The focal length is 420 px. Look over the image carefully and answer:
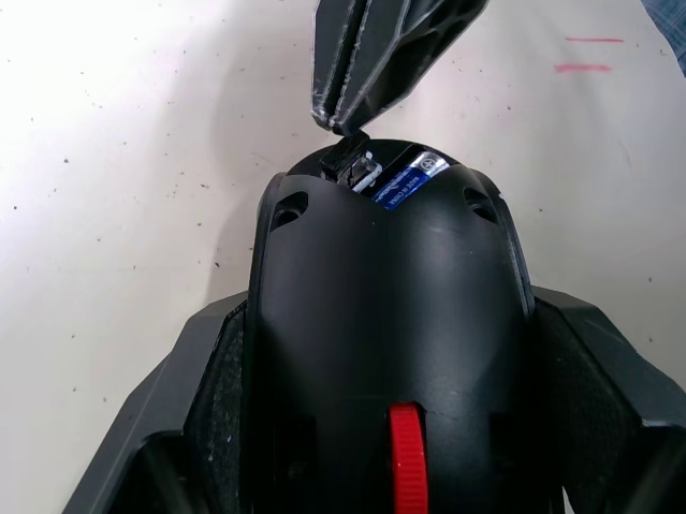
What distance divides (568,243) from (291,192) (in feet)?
0.263

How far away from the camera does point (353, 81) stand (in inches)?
3.36

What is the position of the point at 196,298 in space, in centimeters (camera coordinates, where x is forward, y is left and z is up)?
(11.1, 3.8, -1.1)

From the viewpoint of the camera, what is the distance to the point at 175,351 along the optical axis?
0.223 ft

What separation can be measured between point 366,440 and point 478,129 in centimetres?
11.3

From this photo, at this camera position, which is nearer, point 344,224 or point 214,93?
point 344,224

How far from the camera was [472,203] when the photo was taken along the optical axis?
3.79 inches

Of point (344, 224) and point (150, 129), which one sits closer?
point (344, 224)

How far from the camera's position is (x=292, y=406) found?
0.071 meters

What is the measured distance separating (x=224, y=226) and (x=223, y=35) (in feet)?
0.318

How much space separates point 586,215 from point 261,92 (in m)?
0.116

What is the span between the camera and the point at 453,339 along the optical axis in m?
0.076

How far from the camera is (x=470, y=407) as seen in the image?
7.1 cm

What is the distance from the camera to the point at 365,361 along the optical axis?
0.240ft

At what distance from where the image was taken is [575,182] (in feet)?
0.428

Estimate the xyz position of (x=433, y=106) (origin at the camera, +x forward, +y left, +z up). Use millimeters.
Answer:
(149, -32, 53)

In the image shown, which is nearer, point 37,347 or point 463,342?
point 463,342
